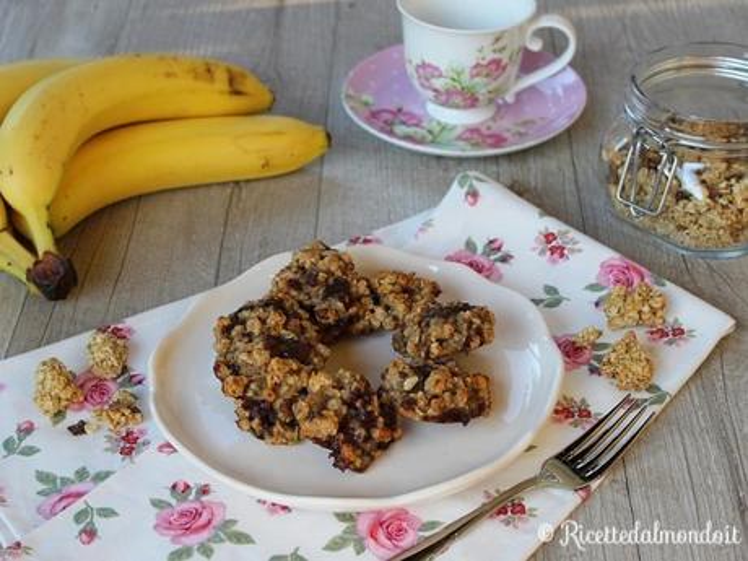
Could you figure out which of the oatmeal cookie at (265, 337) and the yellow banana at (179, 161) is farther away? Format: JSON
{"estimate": "yellow banana"}
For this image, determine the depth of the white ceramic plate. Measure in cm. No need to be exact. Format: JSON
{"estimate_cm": 69}
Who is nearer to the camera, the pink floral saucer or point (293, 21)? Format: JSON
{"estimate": "pink floral saucer"}
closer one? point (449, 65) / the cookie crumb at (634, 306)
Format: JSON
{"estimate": "cookie crumb at (634, 306)"}
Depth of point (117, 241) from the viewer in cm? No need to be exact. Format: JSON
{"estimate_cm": 87}
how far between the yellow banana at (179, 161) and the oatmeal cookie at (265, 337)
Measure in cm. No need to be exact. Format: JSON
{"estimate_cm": 22}
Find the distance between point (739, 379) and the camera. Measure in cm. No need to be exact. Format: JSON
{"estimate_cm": 76}
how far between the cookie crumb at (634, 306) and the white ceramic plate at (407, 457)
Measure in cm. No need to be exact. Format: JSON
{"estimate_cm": 16}
